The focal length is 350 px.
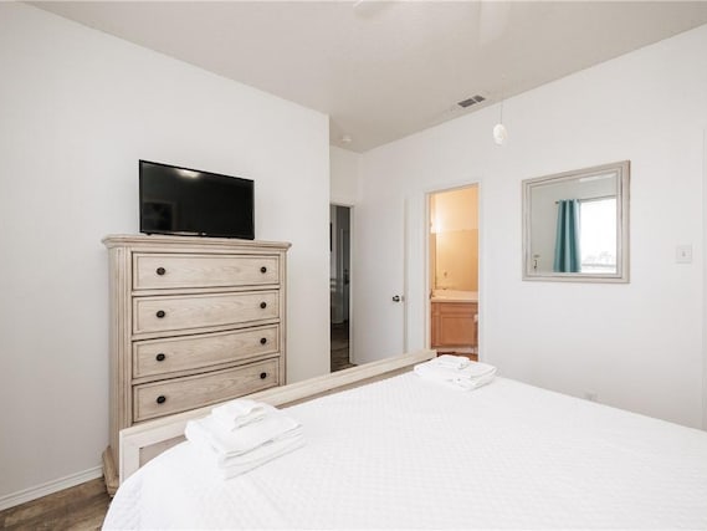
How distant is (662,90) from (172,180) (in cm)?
317

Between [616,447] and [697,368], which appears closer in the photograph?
[616,447]

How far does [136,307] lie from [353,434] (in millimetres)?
1325

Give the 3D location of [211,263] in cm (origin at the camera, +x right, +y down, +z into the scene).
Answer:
(-84, -1, 204)

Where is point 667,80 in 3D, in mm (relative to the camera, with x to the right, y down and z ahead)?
(1979, -1168, 2277)

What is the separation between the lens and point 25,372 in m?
1.86

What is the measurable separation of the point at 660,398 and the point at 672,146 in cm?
159

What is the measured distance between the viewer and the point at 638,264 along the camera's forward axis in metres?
2.39

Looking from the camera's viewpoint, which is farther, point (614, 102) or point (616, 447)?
point (614, 102)

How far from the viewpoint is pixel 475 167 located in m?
3.29

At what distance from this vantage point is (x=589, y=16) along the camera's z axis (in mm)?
2054

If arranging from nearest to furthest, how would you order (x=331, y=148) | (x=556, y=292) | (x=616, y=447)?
1. (x=616, y=447)
2. (x=556, y=292)
3. (x=331, y=148)

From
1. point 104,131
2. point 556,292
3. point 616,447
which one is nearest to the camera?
point 616,447

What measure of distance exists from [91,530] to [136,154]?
82.2 inches

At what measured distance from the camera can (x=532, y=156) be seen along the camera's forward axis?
2.90m

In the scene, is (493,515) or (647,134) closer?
(493,515)

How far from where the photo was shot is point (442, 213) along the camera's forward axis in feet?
18.1

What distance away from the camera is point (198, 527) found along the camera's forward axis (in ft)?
2.50

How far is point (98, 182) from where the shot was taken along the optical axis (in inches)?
82.5

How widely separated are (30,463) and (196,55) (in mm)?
2662

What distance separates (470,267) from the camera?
205 inches

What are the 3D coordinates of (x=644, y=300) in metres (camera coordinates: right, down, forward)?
(1.90, 0.23, 2.36)

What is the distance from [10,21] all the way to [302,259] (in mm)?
2284
